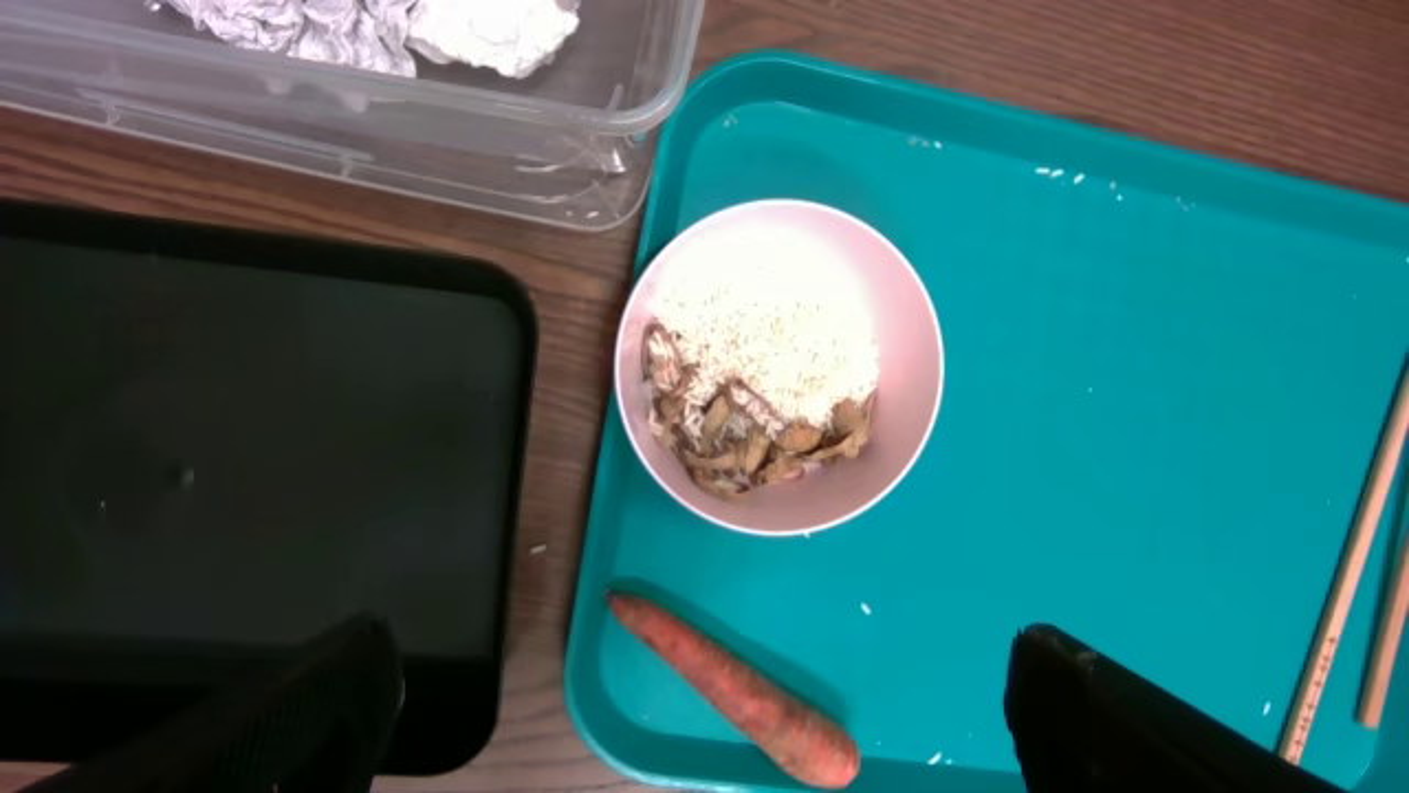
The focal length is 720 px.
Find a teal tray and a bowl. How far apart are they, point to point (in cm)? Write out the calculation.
Teal tray: at (1167, 285), depth ~ 32.5 cm
Bowl: at (809, 505), depth ~ 27.1 cm
Difference across the image ~ 19.6 cm
Depth difference = 32.5 - 27.1 = 5.4 cm
Straight-line distance = sqrt(difference across the image**2 + depth difference**2) = sqrt(19.6**2 + 5.4**2) = 20.3 cm
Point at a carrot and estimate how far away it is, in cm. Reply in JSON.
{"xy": [795, 734], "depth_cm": 28.6}
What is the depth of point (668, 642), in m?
0.29
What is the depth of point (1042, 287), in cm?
31.7
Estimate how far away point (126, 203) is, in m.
0.27
